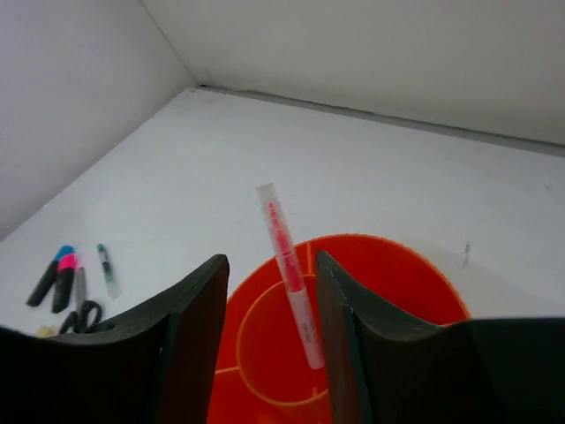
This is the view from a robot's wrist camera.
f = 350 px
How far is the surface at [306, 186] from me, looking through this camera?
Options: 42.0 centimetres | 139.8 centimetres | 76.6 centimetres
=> 42.0 centimetres
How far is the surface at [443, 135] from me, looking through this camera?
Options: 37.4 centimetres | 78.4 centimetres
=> 37.4 centimetres
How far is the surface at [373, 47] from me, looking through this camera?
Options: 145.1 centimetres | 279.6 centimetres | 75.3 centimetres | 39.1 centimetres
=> 39.1 centimetres
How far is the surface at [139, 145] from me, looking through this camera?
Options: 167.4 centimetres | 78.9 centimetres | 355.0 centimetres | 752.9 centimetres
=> 78.9 centimetres
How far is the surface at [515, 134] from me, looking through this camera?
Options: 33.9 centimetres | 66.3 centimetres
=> 33.9 centimetres
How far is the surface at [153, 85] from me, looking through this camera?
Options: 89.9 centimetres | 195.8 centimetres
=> 89.9 centimetres
